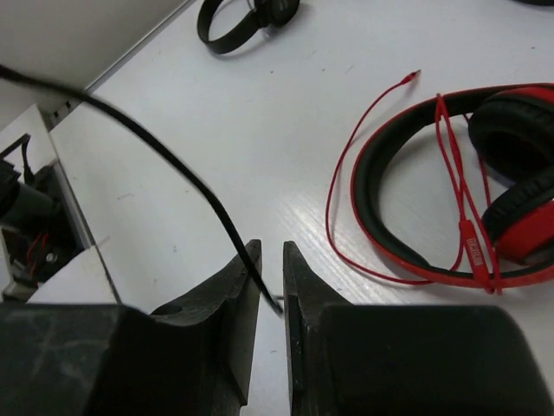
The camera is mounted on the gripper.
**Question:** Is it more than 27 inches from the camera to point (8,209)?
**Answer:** nope

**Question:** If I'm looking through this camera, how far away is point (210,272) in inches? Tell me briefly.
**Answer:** Estimated at 13.9 inches.

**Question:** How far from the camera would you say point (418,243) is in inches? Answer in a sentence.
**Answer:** I'd say 11.6 inches.

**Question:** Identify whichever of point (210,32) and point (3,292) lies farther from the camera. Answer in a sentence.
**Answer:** Point (210,32), it's more distant.

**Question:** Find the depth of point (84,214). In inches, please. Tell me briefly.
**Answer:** 18.3 inches from the camera.

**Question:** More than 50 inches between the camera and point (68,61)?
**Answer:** nope

